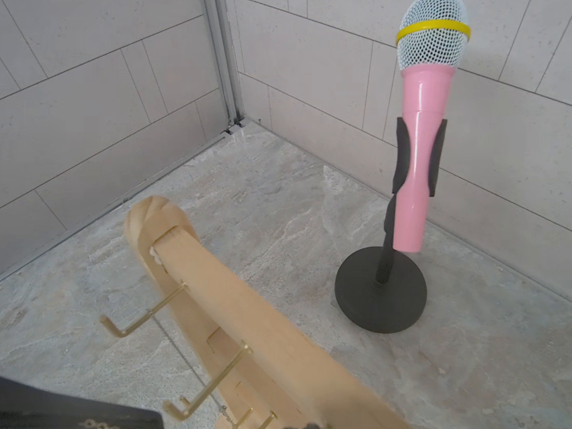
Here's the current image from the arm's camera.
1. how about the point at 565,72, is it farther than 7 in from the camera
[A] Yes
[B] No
[A] Yes
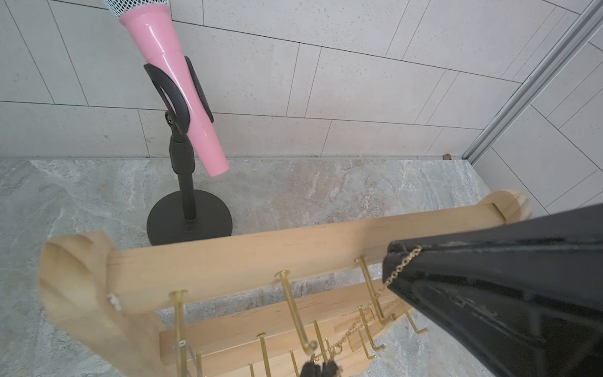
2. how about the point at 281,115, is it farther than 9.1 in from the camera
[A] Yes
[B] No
[A] Yes
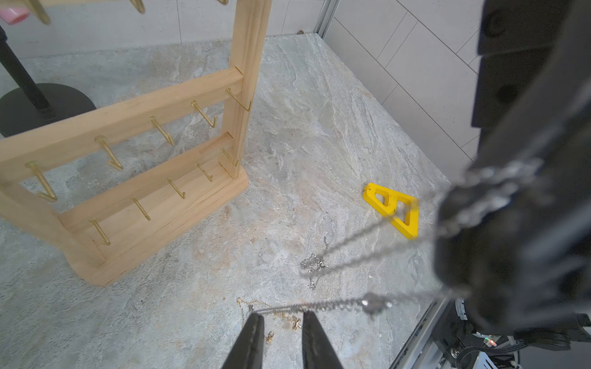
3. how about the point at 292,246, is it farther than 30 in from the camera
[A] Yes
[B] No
[B] No
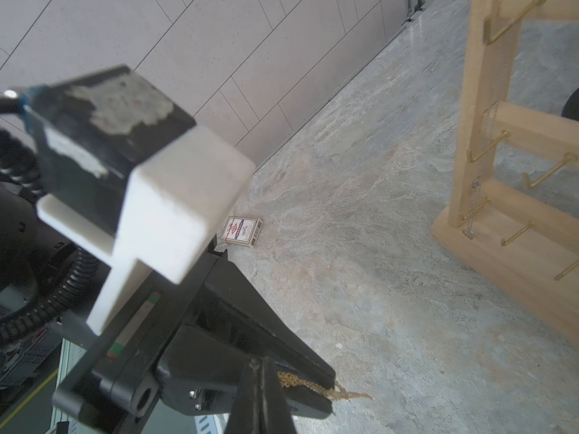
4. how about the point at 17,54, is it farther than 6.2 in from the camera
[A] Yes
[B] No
[A] Yes
